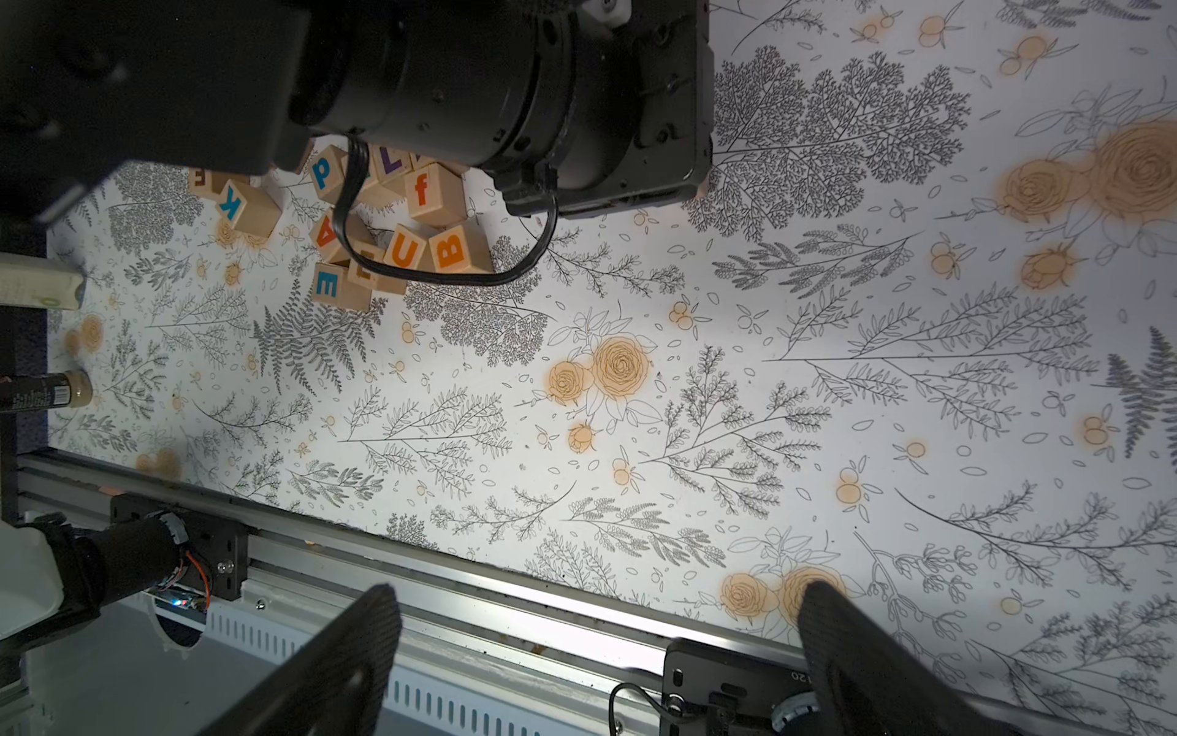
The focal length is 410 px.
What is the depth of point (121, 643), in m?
0.448
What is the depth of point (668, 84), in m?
0.152
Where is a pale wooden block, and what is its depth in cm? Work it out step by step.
Location: (460, 249)
Edge pixels: (431, 257), (488, 244)
Apparent size = √((488 − 431)² + (257 − 244)²) = 58 px
Real size ≈ 4.0 cm
Distance = focal length × real size / apparent size = 410 × 4.0 / 58 = 28.3 cm
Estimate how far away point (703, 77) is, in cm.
15.0
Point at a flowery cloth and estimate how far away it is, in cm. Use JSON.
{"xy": [840, 374], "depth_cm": 24.3}
